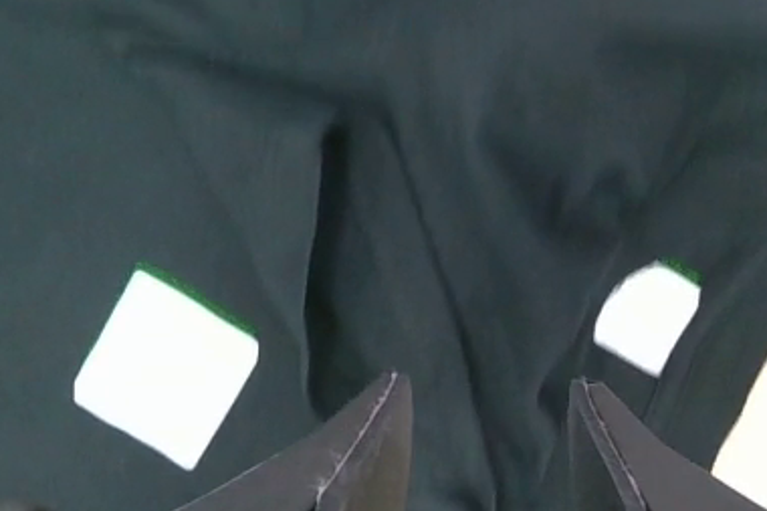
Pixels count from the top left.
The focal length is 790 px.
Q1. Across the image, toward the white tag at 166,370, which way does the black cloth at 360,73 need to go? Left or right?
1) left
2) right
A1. 1)

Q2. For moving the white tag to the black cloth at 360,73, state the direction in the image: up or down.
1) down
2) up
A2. 2)

